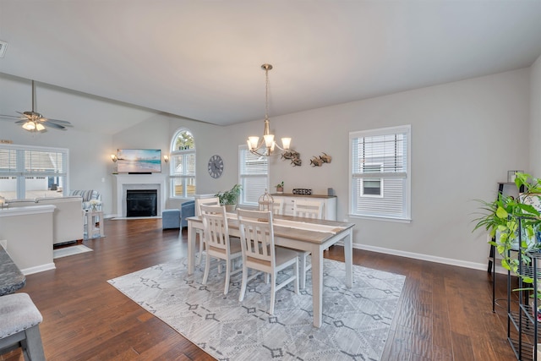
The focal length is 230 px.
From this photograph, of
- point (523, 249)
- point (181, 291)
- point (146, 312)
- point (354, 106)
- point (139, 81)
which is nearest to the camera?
point (523, 249)

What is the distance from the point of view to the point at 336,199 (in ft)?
14.7

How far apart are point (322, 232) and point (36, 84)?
6756mm

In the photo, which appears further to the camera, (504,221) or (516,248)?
(516,248)

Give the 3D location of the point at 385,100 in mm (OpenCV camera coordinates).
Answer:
(1983, -1380, 3932)

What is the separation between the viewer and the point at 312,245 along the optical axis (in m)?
2.13

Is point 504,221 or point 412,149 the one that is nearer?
point 504,221

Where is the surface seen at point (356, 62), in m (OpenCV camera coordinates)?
(1.06, -1.45, 2.82)

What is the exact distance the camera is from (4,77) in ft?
15.2

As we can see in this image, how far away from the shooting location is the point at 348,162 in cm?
432

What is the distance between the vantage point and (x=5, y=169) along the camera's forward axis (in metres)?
5.84

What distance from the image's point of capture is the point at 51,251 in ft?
10.9

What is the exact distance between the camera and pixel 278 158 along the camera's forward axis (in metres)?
5.32

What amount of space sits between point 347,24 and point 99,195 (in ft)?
25.7

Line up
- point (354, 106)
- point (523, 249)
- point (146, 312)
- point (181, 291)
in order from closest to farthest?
point (523, 249) → point (146, 312) → point (181, 291) → point (354, 106)

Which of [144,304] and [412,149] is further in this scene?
[412,149]

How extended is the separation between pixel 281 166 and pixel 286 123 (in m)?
0.96

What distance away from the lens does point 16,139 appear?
5926 millimetres

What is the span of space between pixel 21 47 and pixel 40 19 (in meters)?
0.77

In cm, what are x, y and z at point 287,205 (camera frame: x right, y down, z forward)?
(29, 41, 378)

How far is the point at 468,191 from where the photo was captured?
3.33 m

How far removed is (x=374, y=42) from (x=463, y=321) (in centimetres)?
287

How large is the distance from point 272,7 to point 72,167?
7.76 meters
